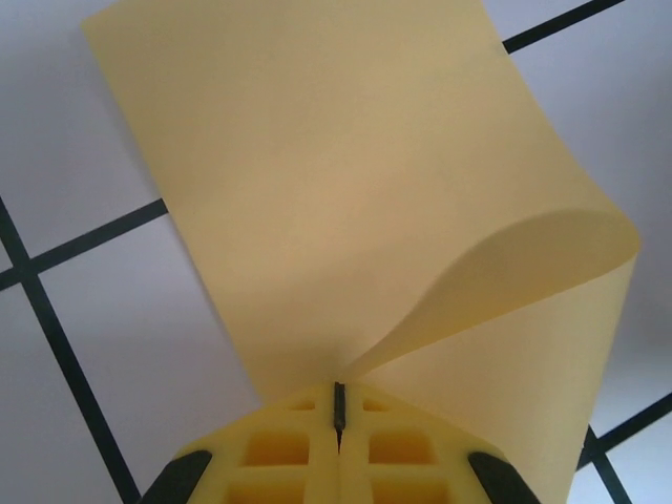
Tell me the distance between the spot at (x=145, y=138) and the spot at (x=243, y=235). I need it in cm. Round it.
3 centimeters
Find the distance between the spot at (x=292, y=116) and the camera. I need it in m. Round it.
0.10 meters
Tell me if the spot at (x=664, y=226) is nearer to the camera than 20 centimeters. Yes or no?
yes
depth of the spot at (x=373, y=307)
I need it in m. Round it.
0.10 meters
